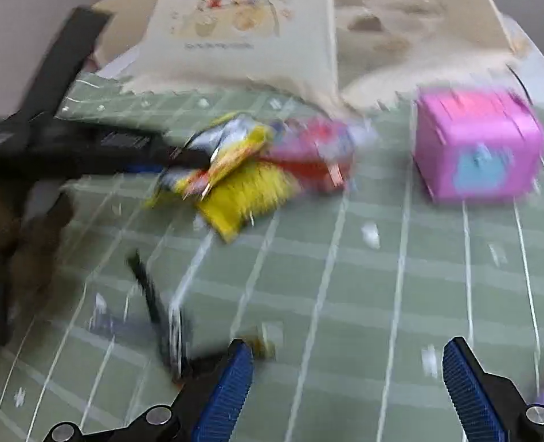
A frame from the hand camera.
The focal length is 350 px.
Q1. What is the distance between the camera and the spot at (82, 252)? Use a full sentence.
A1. The range from the camera to the spot at (82, 252) is 0.290 m.

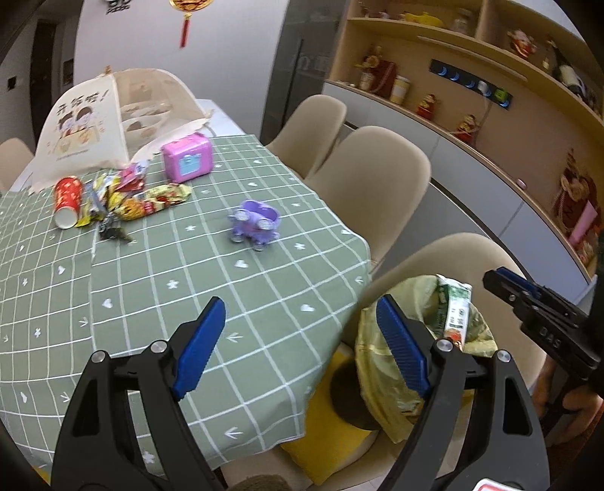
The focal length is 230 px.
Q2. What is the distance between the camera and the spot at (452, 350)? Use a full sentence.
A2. The range from the camera to the spot at (452, 350) is 0.067 m.

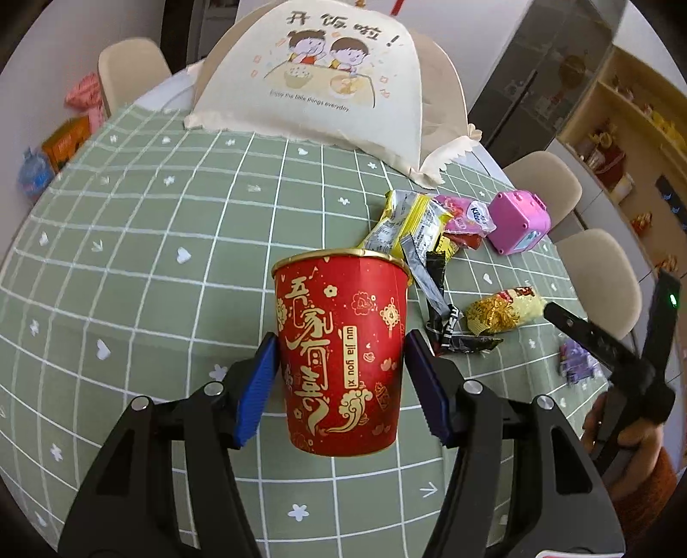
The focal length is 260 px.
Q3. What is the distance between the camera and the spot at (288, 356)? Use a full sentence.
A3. The range from the camera to the spot at (288, 356) is 0.102 m.

